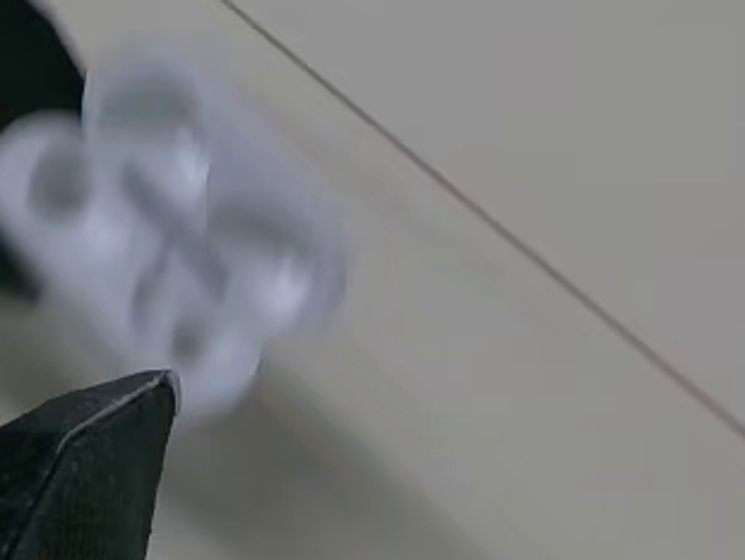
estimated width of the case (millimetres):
43
